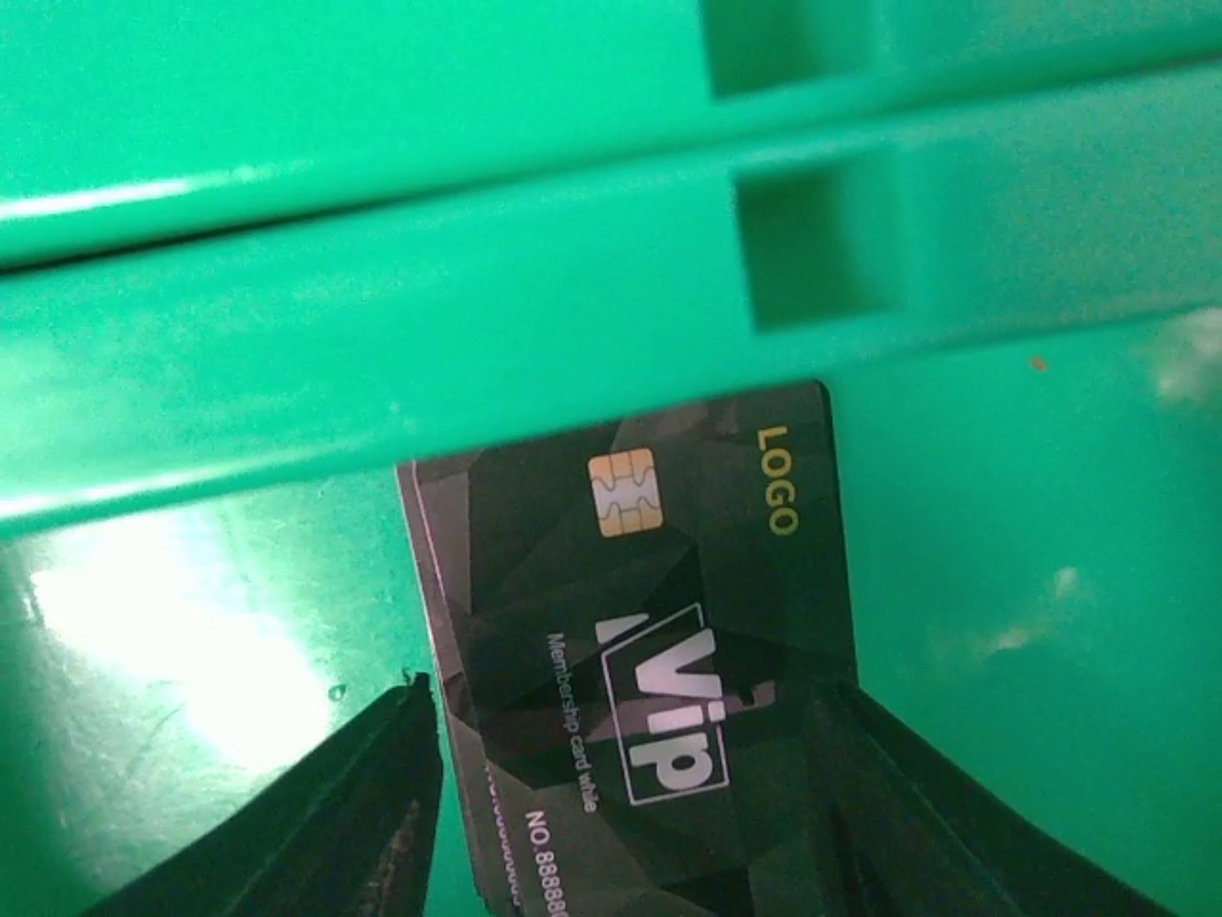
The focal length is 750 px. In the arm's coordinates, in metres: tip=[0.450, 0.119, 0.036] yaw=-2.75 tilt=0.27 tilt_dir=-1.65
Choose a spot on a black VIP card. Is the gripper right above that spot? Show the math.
Black VIP card: pixel (634, 581)
Spot straight below the gripper: (624, 721)
Error right in the picture ≈ 0.000 m
Error up in the picture ≈ 0.019 m
Picture right, in the arm's axes = (cos(yaw), sin(yaw)) = (cos(-2.75), sin(-2.75)) = (-0.924, -0.382)
Picture up, in the arm's axes = (-sin(yaw), cos(yaw)) = (0.382, -0.924)
Move = error right · picture right + error up · picture up = 0.000 · (-0.924, -0.382) + 0.019 · (0.382, -0.924) = (0.007, -0.018) m
New position = tip + move = (0.450, 0.119) + (0.007, -0.018) = (0.457, 0.101) m
Distance to move = √(0.007² + (-0.018)²) = 0.019 m
Lined up (within 0.02 m)? 0.019 < 0.02, so yes
